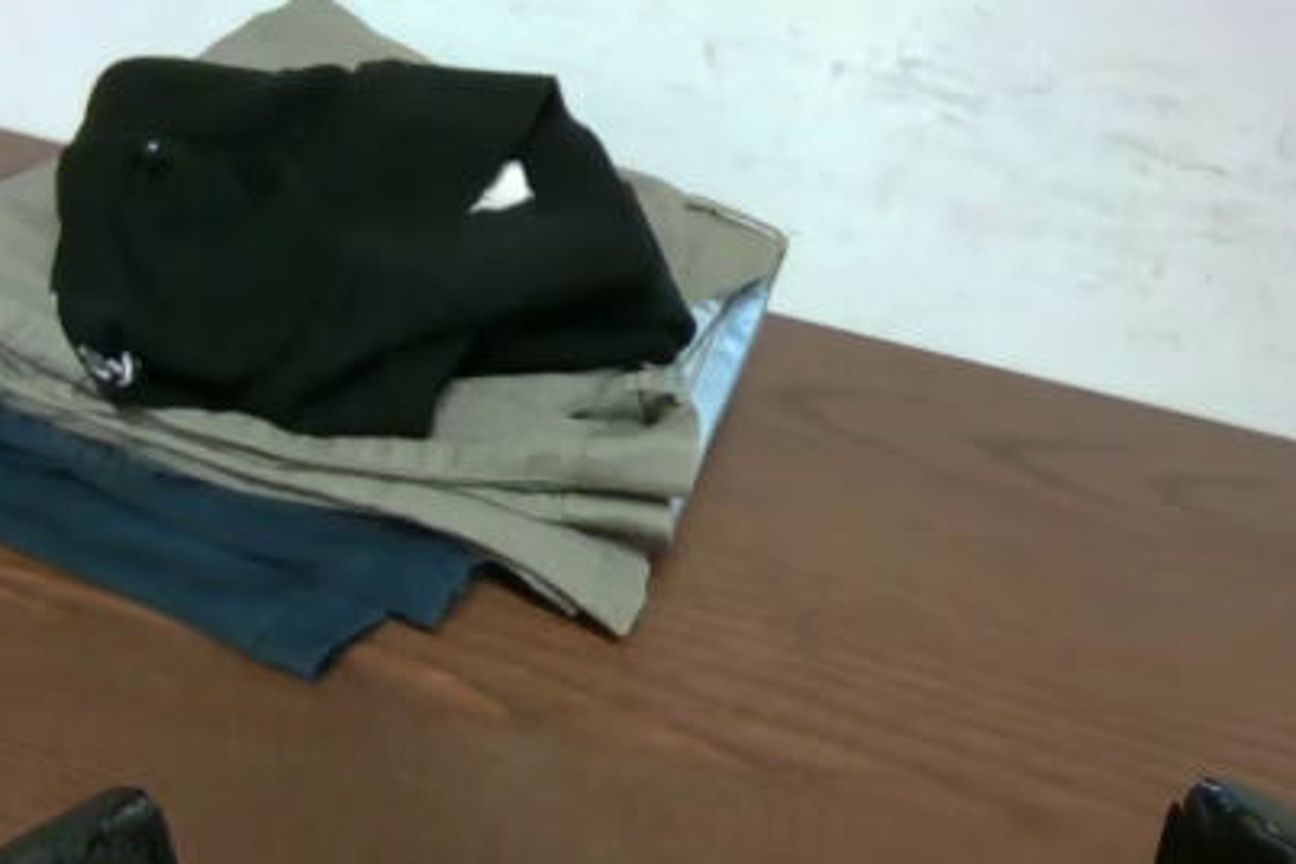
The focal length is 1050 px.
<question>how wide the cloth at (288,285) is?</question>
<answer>approximately 198 millimetres</answer>
